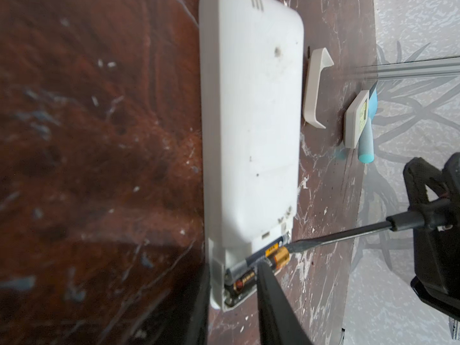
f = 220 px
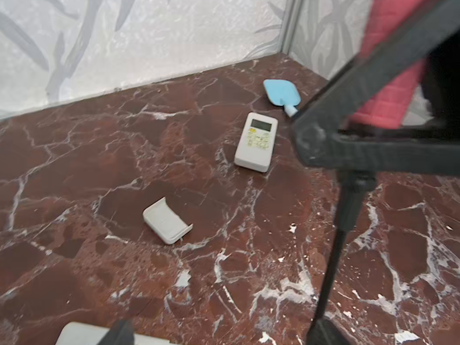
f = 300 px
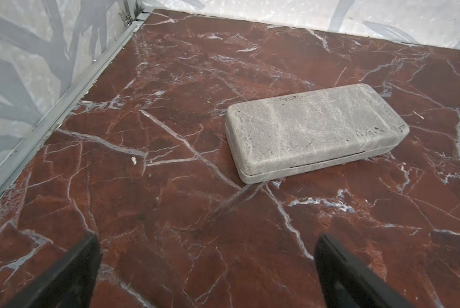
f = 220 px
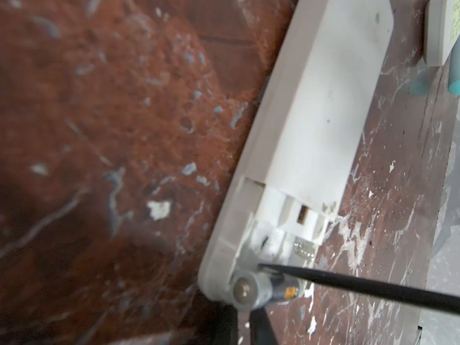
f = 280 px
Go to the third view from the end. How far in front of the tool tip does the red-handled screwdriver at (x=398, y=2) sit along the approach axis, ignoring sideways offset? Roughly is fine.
5 cm in the pointing direction.
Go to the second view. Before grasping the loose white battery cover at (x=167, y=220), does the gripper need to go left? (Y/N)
Y
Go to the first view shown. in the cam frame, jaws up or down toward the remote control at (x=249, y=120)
The answer is up.
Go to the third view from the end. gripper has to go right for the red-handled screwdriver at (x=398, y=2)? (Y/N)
Y
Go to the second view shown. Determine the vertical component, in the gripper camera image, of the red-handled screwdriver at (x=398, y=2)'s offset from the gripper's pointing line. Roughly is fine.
A correction of 9 cm up.
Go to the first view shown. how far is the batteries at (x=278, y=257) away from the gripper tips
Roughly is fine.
That's about 3 cm.
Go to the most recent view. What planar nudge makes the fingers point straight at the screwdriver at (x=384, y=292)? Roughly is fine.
4 cm right and 2 cm up to line up with the screwdriver at (x=384, y=292).
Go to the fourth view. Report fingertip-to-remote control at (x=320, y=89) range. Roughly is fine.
It measures 8 cm.
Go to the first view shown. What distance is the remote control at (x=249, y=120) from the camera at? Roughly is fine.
That's 9 cm.
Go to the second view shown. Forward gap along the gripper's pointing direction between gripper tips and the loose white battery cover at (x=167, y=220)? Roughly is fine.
24 cm.
